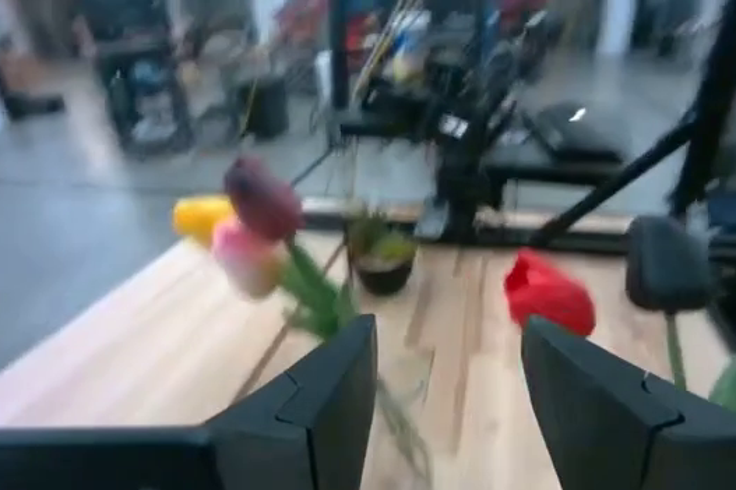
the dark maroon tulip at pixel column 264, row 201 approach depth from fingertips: 4.7 in.
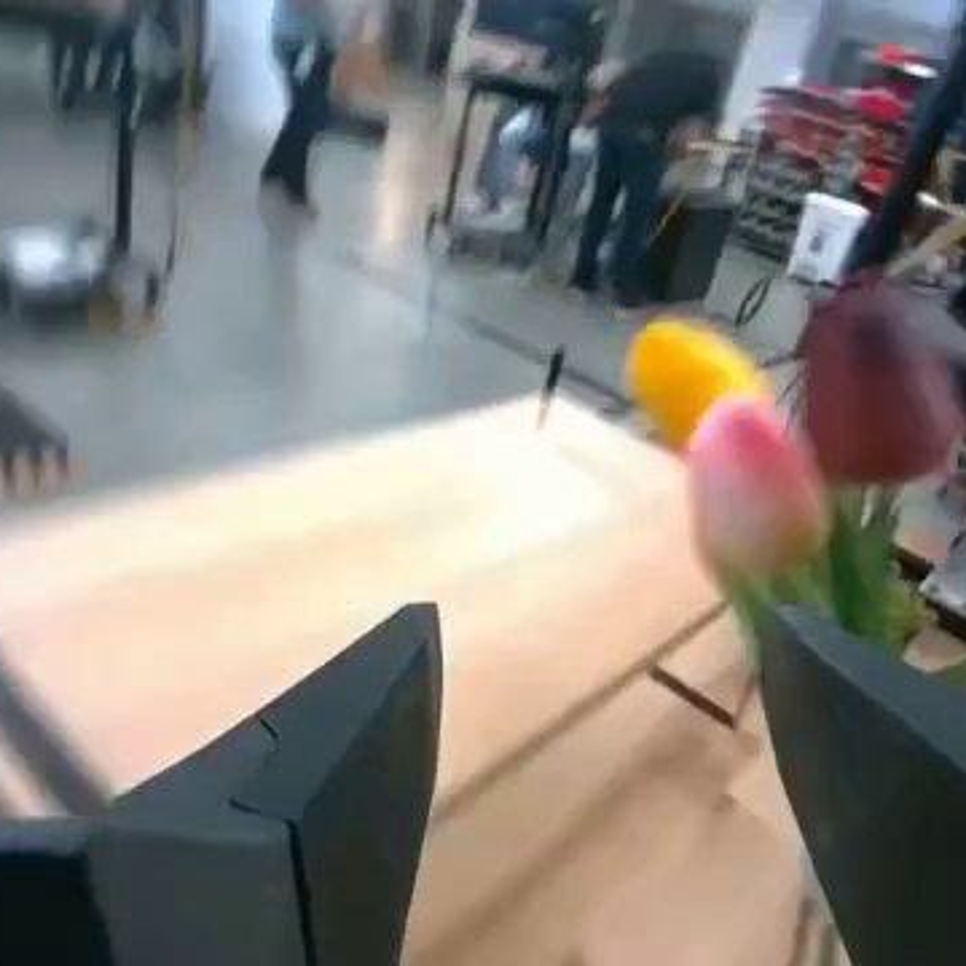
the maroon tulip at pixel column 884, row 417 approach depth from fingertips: 3.3 in.
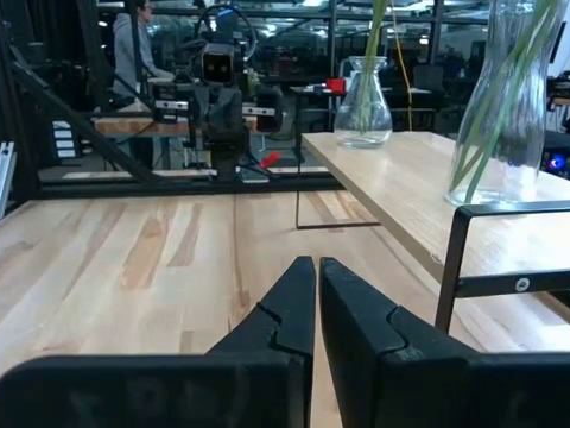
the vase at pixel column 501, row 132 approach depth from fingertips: 5.9 in.
